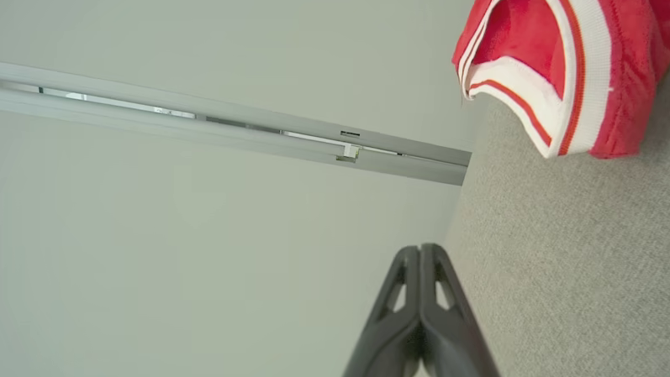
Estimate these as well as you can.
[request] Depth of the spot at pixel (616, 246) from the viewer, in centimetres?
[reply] 15.8cm
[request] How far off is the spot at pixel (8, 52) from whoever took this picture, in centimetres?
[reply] 61.5cm
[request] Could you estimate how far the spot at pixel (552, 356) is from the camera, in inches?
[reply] 7.3in
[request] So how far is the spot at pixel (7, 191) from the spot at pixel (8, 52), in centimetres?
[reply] 20.1cm
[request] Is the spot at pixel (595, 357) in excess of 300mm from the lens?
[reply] nope
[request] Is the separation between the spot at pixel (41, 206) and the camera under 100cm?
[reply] yep
